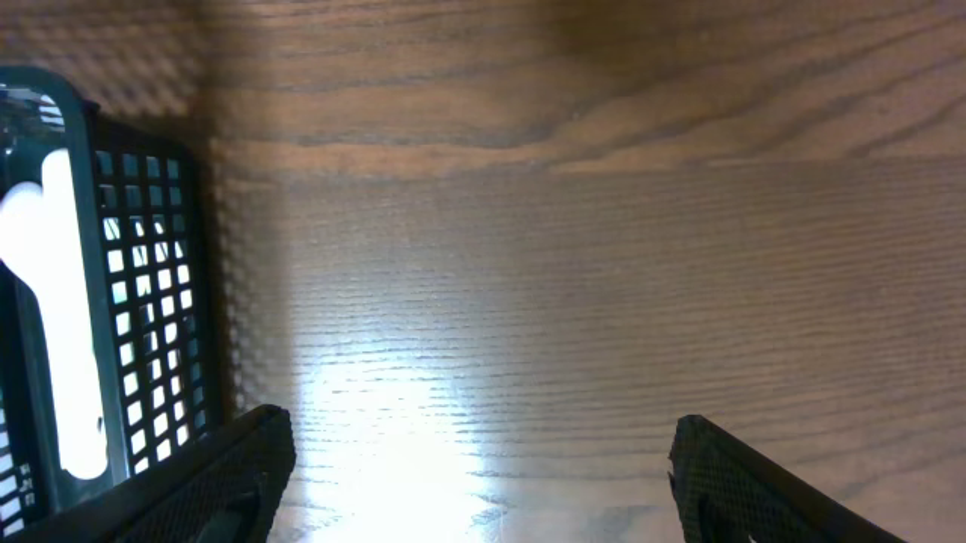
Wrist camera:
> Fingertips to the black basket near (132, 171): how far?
18.4 cm
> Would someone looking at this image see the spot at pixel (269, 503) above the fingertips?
No
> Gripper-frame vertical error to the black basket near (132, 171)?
Up by 2.7 cm
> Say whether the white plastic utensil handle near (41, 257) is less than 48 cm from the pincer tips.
Yes
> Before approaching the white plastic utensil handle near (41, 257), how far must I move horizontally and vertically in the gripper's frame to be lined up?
Left by 22.0 cm, down by 2.4 cm
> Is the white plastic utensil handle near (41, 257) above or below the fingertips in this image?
Above
